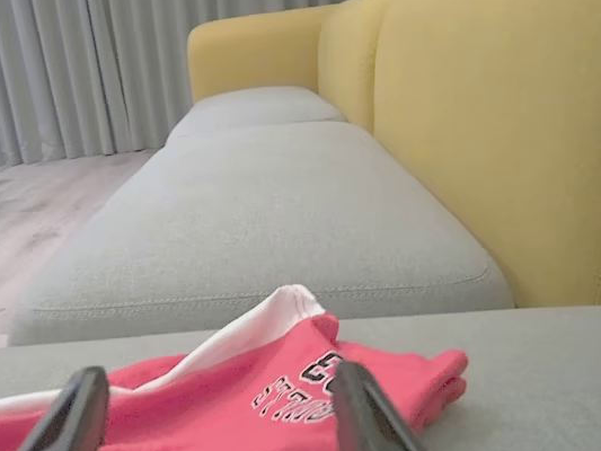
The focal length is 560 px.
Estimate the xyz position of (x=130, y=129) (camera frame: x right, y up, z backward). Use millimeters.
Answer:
(-1090, 615, -3612)

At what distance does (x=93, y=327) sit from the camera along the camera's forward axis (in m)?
0.554

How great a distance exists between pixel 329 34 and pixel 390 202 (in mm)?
1698

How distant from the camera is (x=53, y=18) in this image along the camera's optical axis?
11.104ft

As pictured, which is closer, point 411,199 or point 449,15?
point 411,199

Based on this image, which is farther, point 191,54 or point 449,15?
point 191,54

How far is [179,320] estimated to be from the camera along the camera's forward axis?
559mm

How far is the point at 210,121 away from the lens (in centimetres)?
190.8

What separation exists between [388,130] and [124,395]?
1.187m

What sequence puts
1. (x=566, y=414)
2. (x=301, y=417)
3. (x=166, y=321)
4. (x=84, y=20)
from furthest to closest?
1. (x=84, y=20)
2. (x=166, y=321)
3. (x=566, y=414)
4. (x=301, y=417)

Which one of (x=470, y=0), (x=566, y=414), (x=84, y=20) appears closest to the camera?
(x=566, y=414)

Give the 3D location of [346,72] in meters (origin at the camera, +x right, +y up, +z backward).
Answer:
(0.132, 0.460, -1.882)

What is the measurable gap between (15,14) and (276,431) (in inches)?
148.96

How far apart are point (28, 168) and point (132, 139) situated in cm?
67.8

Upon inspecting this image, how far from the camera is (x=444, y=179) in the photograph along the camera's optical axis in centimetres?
94.8

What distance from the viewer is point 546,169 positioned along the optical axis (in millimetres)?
637

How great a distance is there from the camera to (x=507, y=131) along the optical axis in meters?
0.735

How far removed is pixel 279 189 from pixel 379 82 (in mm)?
792

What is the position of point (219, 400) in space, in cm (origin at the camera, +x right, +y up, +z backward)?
(-4.3, -9.4, -28.8)

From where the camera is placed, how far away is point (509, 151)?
730mm

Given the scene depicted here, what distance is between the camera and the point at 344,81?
1.920 meters

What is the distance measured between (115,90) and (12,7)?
739 mm

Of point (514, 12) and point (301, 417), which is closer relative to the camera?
point (301, 417)
